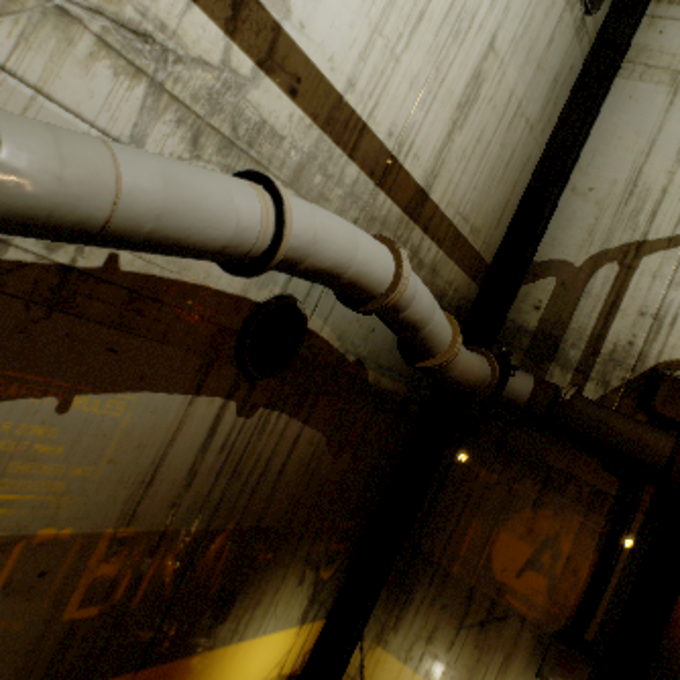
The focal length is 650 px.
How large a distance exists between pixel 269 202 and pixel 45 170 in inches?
52.2

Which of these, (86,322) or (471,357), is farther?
(471,357)

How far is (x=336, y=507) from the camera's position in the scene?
8388 mm

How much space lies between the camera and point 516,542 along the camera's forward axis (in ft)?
27.8

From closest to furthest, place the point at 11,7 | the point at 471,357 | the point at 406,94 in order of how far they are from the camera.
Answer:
the point at 11,7 → the point at 406,94 → the point at 471,357

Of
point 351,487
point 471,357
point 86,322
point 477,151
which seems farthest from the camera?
point 351,487

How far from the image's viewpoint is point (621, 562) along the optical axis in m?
7.75

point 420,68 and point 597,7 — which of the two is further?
point 597,7

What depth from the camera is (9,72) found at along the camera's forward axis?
3.68 meters

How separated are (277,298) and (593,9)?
6.72 meters

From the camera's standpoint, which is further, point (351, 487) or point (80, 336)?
point (351, 487)

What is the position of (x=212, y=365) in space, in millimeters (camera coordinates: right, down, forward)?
(-1021, 196, 5717)

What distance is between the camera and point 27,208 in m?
2.78

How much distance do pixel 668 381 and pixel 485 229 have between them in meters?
3.13

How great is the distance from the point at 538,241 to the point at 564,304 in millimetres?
1030

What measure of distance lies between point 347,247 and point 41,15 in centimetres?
213

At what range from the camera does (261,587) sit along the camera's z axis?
25.2 feet

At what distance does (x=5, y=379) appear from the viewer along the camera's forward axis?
4384 mm

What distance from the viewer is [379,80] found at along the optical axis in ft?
19.5

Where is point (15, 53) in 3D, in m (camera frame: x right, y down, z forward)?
(-1.69, -1.53, 3.67)

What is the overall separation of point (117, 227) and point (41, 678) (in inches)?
166

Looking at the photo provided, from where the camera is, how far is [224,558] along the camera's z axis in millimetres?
6923

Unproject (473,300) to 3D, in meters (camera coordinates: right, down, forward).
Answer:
(1.99, -0.59, 9.31)
